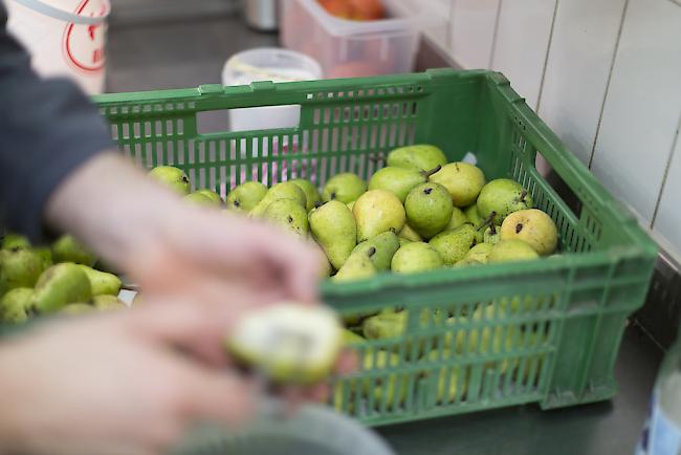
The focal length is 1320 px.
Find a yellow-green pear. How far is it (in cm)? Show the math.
Position in the image: (334, 231)
Endpoints: (327, 202), (342, 266)
Size in the image = √((342 − 327)² + (266 − 202)²) = 66 px
Real size ≈ 7.6 cm
Depth = focal length × real size ÷ size in the image = 1320 × 7.6 ÷ 66 = 152.0 cm
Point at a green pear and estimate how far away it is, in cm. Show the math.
Position in the image: (399, 180)
Endpoints: (369, 183), (439, 169)
Size in the image = √((439 − 369)² + (183 − 169)²) = 71 px
Real size ≈ 8.8 cm
Depth = focal length × real size ÷ size in the image = 1320 × 8.8 ÷ 71 = 163.6 cm
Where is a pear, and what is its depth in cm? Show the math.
Position in the image: (288, 342)
Endpoints: (226, 339), (342, 346)
Size in the image = √((342 − 226)² + (346 − 339)²) = 116 px
Real size ≈ 9.2 cm
Depth = focal length × real size ÷ size in the image = 1320 × 9.2 ÷ 116 = 104.7 cm
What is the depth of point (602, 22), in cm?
155.4
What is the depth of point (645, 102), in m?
1.493
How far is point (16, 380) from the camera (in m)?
1.007
